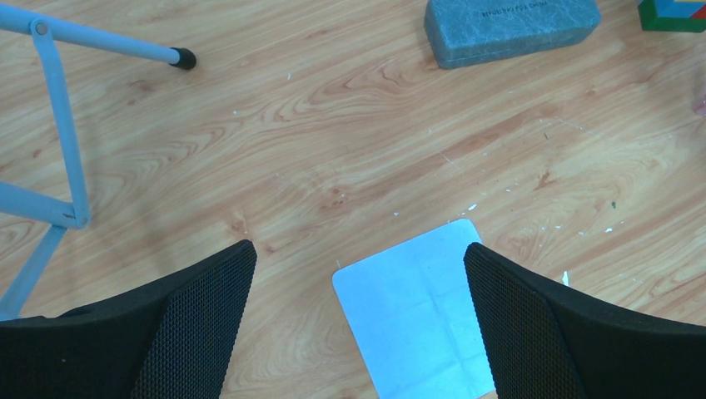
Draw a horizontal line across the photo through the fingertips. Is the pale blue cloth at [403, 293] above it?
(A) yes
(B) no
B

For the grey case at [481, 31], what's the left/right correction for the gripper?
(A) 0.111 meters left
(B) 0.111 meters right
B

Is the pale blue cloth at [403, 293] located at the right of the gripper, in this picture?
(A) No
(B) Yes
B

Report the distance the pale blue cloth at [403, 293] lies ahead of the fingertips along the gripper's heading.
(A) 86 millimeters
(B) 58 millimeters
B

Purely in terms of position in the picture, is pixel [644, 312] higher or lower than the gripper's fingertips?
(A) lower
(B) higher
A

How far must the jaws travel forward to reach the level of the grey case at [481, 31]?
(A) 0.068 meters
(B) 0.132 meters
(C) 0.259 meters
C

